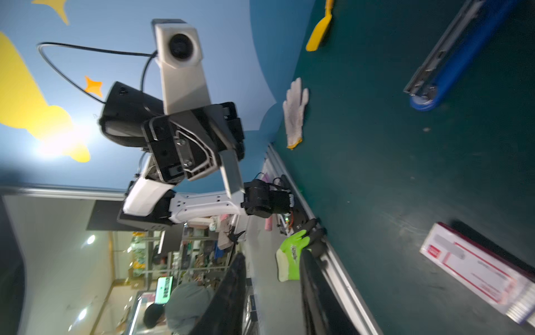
To aim at the thin grey staple strip at (231, 171), where should the TCP go, across and up or down? Answer in cm. Just the number. Use signs: + is right and up.
[-2.6, 1.3]
Please tell me the depth of the thin grey staple strip at (231, 171) as seen from the camera. Answer in cm. Just the number.
14.2
